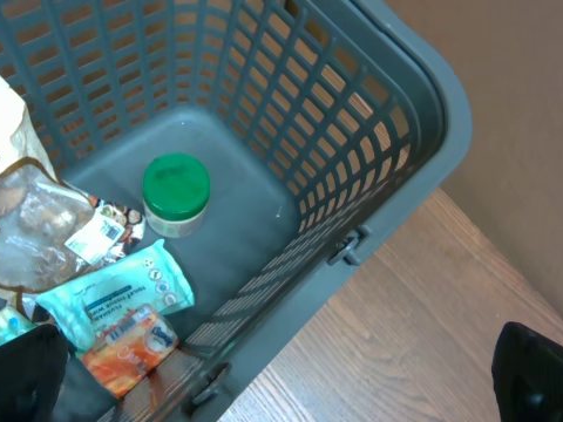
What depth would a depth sensor at the camera report for pixel x=456, y=149?
Answer:
250 mm from the camera.
Give the depth of pixel x=110, y=130 relative to the camera.
Answer:
427 mm, roughly.
Estimate how far from the lens pixel x=194, y=283 is.
Answer:
Roughly 427 mm.
What's the 3D distance pixel x=427, y=128 to pixel x=194, y=66?
Answer:
My estimate is 272 mm.
